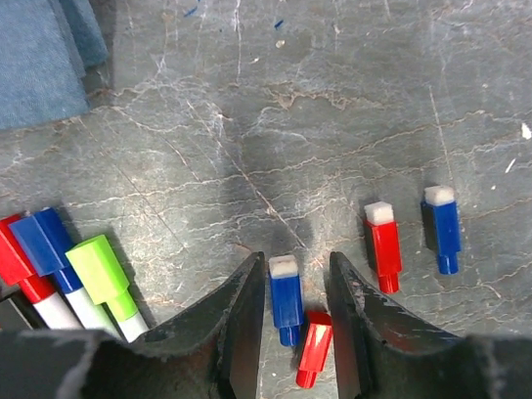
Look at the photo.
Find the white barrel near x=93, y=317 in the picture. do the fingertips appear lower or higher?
higher

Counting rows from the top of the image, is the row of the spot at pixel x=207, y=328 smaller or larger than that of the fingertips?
larger

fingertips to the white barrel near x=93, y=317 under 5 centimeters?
no

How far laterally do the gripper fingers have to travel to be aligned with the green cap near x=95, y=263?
left 3.0 inches

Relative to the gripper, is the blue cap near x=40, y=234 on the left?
yes

